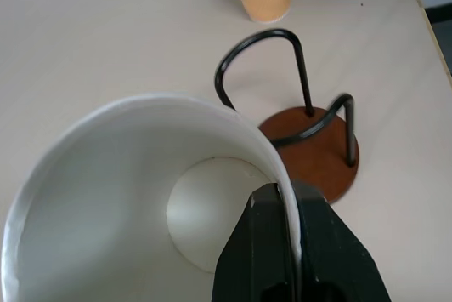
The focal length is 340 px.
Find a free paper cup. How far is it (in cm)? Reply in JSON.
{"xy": [121, 220], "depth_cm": 12.0}
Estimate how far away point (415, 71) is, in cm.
31.5
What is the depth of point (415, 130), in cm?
29.4
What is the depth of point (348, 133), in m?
0.266
